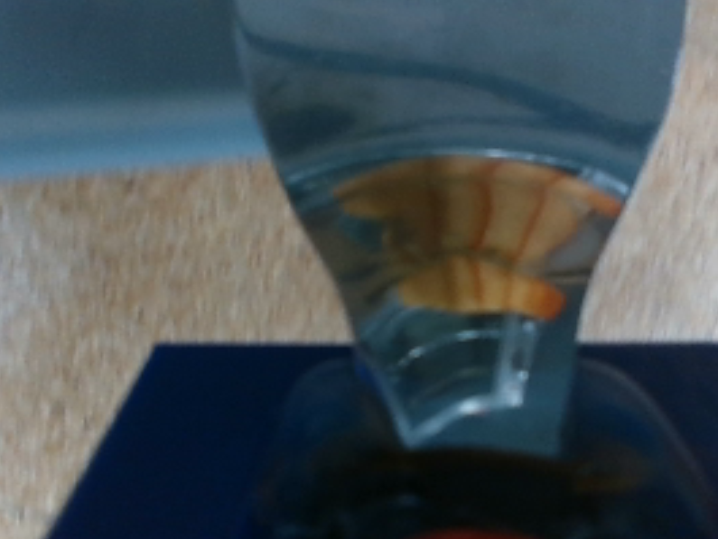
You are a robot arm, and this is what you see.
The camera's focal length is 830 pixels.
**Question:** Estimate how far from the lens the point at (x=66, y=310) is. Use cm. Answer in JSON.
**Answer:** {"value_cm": 16.0}

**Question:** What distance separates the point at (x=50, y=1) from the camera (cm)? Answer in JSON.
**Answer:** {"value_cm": 9.5}

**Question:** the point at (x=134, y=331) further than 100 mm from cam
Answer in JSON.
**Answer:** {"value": true}

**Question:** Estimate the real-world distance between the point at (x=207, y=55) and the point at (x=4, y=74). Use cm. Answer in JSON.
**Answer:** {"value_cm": 2.3}

